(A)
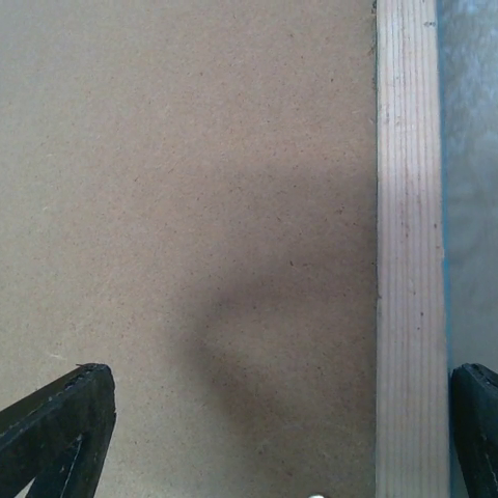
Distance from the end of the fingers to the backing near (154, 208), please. 8.0 cm.
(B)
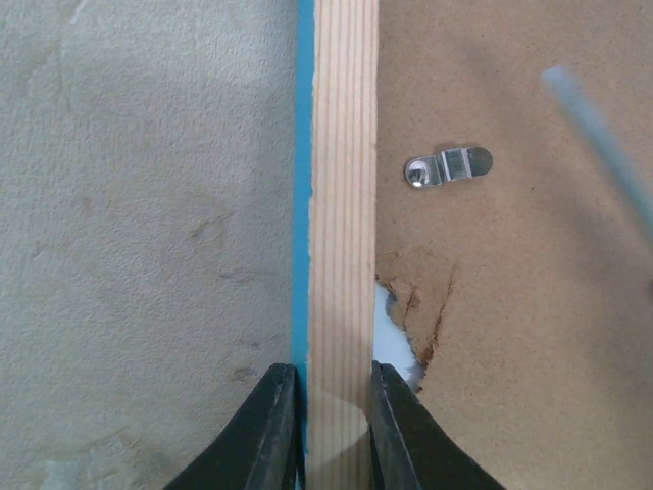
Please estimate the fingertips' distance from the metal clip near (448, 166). 6.1 cm.
